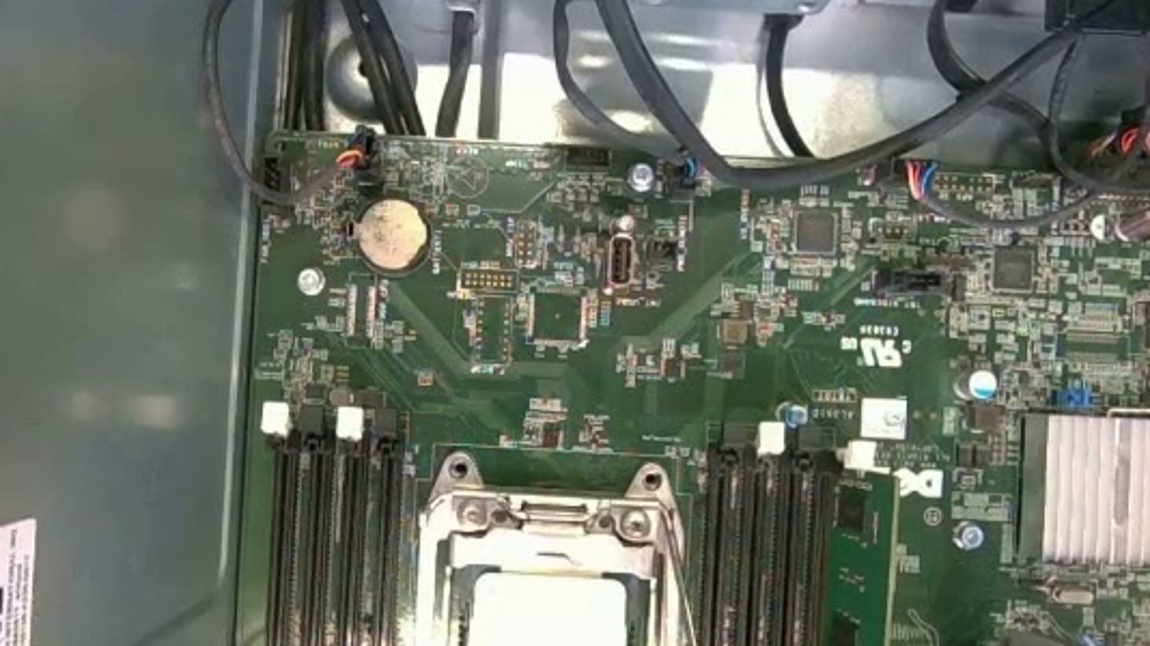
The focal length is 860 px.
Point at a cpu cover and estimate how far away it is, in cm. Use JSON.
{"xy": [548, 524], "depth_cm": 24.2}
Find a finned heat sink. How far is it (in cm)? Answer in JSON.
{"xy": [1123, 487], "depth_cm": 23.7}
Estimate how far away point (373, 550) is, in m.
0.25
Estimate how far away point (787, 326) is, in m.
0.25
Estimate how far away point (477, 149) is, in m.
0.25
